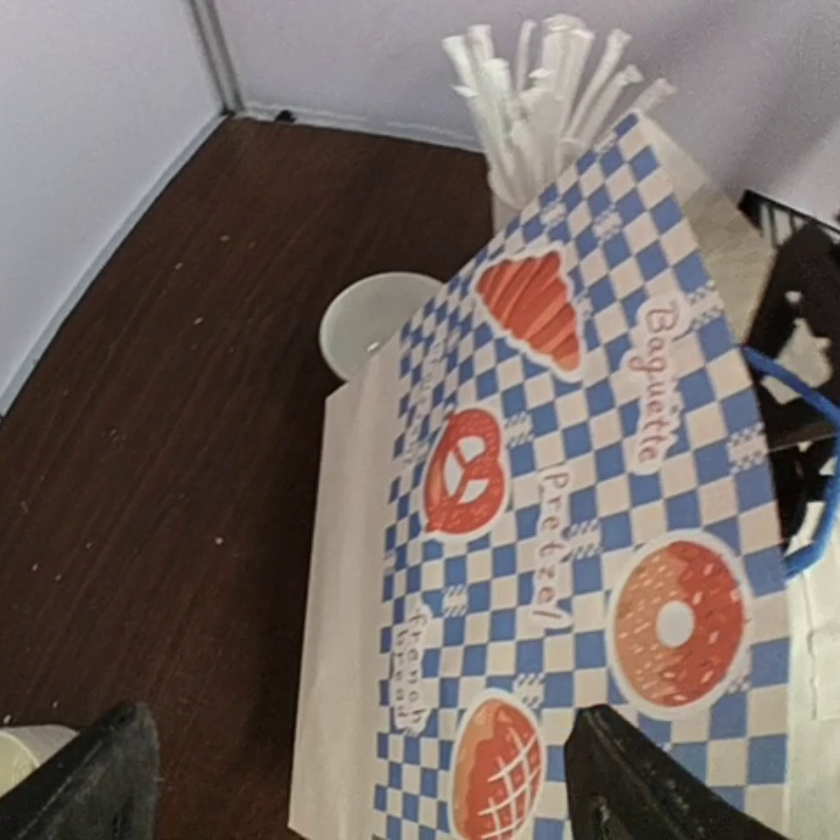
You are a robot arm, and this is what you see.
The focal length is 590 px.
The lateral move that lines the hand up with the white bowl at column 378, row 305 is 1.3 centimetres to the right.
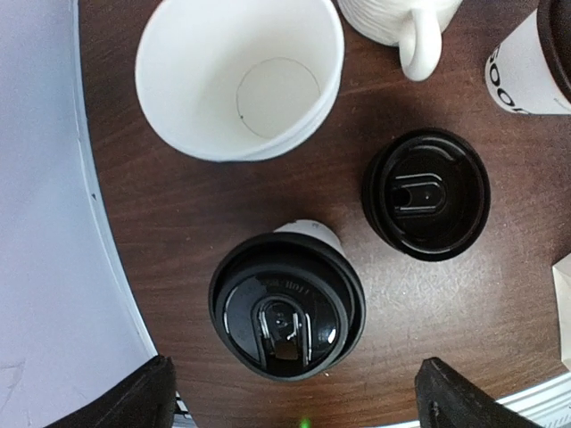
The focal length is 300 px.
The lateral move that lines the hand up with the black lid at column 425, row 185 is 9.0 centimetres to the right.
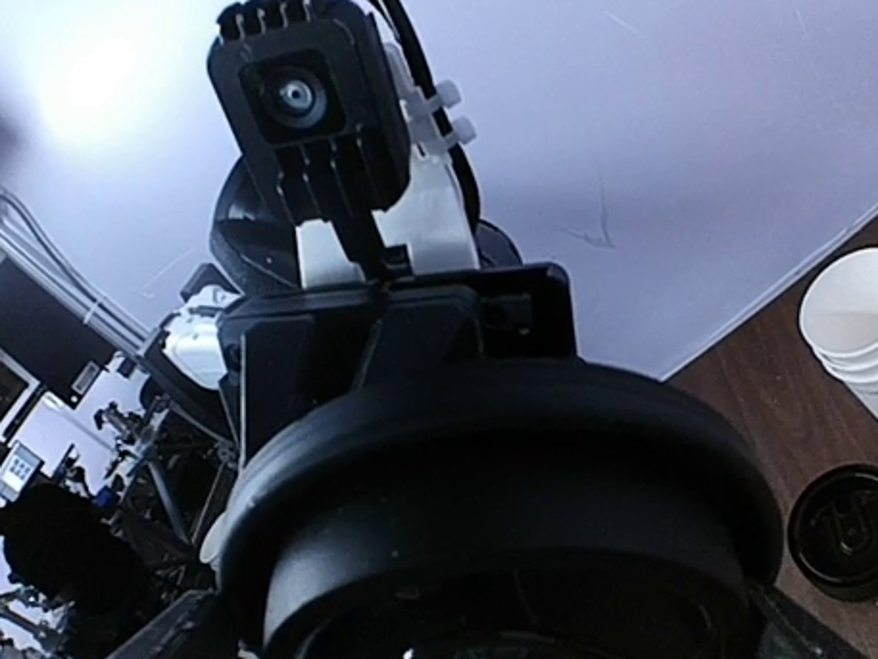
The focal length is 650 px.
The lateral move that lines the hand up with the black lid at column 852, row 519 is 26.1 centimetres to the right.
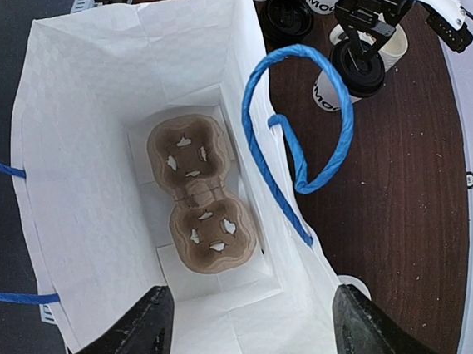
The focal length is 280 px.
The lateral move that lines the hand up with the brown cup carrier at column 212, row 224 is 5.5 centimetres to the left.
